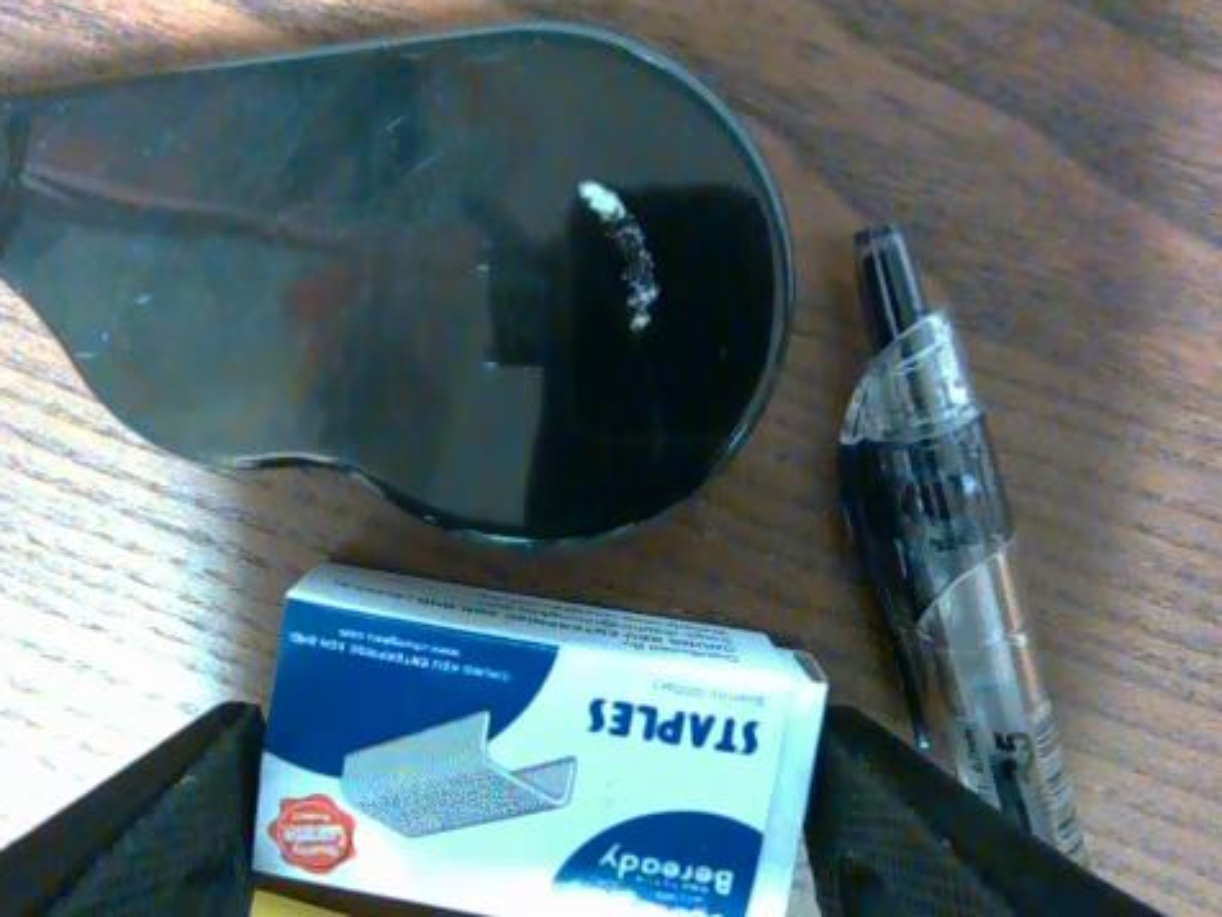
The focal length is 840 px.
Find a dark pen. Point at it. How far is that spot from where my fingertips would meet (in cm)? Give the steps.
Where the fingertips would meet: pixel (522, 751), depth ≈ 9.5 cm
Dark pen: pixel (925, 504), depth ≈ 8.2 cm
Forward = object depth − fingertip depth = 8.2 − 9.5 = -1.3 cm
Right of the fingertips ≈ 4.0 cm
Down from the fingertips ≈ -2.9 cm
Distance = √(forward² + right² + down²) = √((-1.3)² + 4.0² + (-2.9)²) = 5.1 cm
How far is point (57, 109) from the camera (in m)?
0.075
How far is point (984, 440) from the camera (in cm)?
8.4
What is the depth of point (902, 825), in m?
0.072
